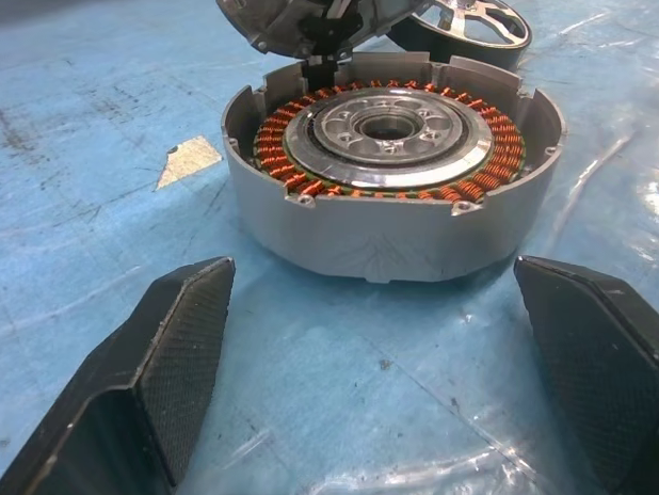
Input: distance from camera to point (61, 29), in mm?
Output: That's 301 millimeters.
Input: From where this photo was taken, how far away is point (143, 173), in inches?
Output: It's roughly 6.3 inches from the lens.
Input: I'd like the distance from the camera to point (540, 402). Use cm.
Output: It's about 9.2 centimeters away.
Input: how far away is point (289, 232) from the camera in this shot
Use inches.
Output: It's about 3.9 inches away.
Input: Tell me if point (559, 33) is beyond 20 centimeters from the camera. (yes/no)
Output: Yes.
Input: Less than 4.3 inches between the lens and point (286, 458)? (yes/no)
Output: Yes.
